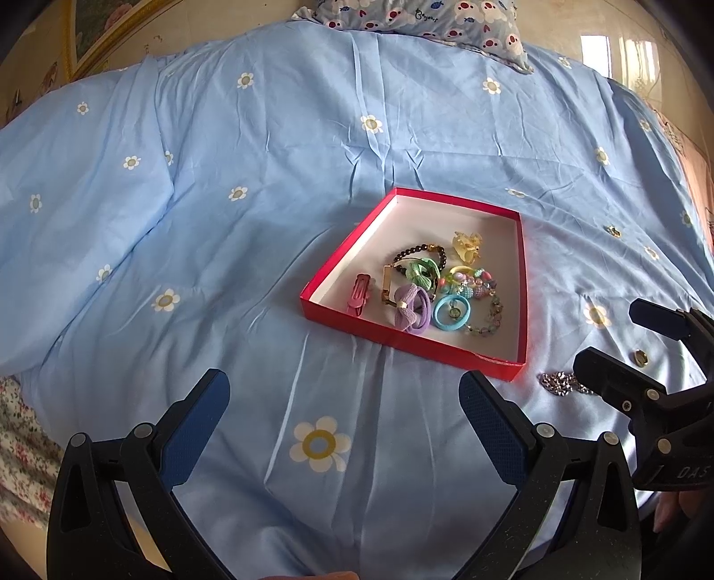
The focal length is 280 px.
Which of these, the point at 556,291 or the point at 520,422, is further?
the point at 556,291

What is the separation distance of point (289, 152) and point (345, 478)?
1.910 ft

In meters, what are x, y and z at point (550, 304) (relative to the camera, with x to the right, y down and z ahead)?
(0.229, 0.012, 0.245)

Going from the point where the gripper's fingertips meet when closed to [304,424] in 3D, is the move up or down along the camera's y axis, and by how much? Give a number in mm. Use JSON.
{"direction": "down", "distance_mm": 67}

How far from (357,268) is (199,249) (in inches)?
11.54

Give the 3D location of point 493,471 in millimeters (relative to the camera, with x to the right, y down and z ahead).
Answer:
(105, 124, 142)

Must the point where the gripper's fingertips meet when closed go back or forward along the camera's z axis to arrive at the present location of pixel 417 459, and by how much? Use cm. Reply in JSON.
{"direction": "forward", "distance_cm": 3.2}

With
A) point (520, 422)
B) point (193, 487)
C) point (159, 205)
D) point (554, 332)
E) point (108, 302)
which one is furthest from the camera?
point (159, 205)

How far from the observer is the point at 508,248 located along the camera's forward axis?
324 millimetres

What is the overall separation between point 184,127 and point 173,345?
608 mm

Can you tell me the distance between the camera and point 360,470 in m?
0.16

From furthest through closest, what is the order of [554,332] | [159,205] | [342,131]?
[159,205]
[342,131]
[554,332]

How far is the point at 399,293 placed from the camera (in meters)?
0.26

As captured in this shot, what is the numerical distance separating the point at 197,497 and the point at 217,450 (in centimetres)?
4.9

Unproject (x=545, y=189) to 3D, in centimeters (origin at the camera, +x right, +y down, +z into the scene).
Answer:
(40.5, -21.0, 41.8)

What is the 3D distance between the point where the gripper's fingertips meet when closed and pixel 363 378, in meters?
0.10

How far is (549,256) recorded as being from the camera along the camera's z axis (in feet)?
0.99

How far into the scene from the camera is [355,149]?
1.680 ft

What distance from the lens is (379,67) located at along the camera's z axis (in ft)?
1.47

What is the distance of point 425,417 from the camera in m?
0.19

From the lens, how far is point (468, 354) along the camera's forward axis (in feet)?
0.64

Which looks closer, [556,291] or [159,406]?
[159,406]

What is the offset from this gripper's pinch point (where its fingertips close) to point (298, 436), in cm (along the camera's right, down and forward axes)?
(-3.5, 7.5, 6.0)

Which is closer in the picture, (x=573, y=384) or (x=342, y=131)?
(x=573, y=384)

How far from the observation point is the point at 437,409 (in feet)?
0.62

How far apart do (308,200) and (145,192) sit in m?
0.44

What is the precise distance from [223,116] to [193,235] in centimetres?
31.9
